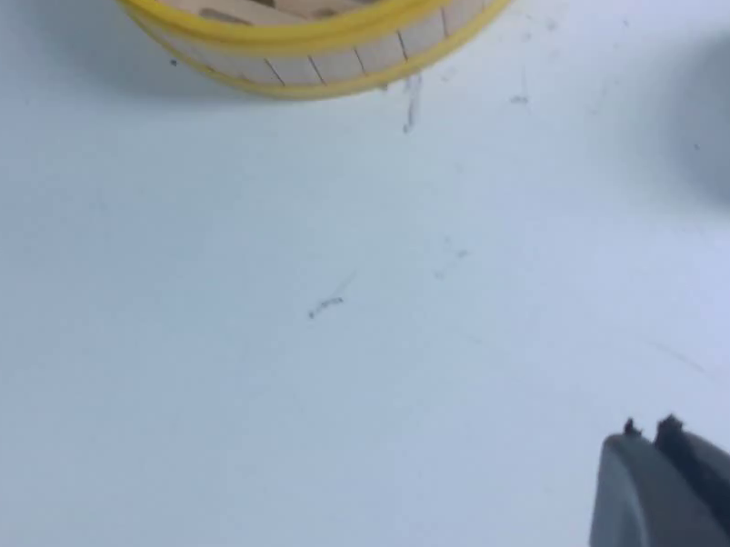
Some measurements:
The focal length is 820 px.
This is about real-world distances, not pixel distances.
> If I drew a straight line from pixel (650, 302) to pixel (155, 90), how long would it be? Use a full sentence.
As the crow flies, pixel (650, 302) to pixel (155, 90) is 24.2 centimetres.
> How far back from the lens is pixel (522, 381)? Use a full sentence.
The camera sees pixel (522, 381) at a depth of 34.4 centimetres.
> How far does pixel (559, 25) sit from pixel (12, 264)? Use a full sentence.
In the real scene, pixel (12, 264) and pixel (559, 25) are separated by 27.7 centimetres, point to point.
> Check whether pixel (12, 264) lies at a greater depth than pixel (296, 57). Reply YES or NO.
YES
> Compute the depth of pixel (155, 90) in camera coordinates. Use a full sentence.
From the viewpoint of this photo, pixel (155, 90) is 39.1 centimetres away.
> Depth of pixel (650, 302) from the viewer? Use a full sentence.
Measured from the camera, pixel (650, 302) is 33.8 centimetres away.
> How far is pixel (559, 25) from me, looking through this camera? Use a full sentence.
The z-distance from the camera to pixel (559, 25) is 36.0 centimetres.
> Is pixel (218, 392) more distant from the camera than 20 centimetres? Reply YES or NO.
YES
